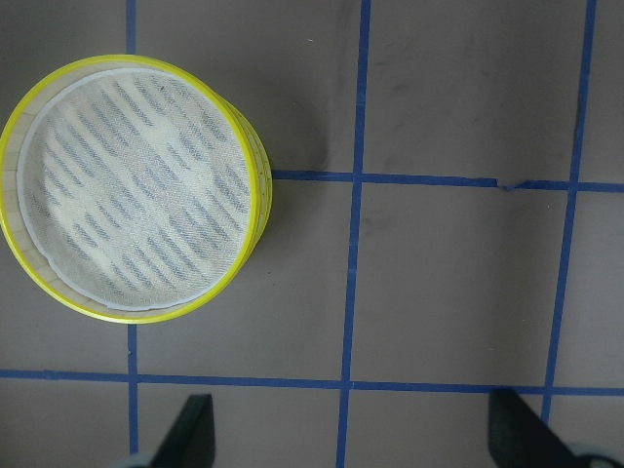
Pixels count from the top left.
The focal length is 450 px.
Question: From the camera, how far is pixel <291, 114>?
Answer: The image puts pixel <291, 114> at a depth of 47.8 centimeters.

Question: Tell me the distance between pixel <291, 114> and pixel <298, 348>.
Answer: The actual distance between pixel <291, 114> and pixel <298, 348> is close to 26.0 centimeters.

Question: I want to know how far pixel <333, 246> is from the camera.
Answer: Pixel <333, 246> appears at a camera distance of 50.0 centimeters.

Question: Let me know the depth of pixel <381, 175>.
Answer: From the lens, pixel <381, 175> is about 48.9 centimeters away.

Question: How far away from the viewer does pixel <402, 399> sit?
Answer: From the look of it, pixel <402, 399> is 52.9 centimeters from the camera.

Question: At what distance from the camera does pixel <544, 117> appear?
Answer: The range from the camera to pixel <544, 117> is 48.2 centimeters.

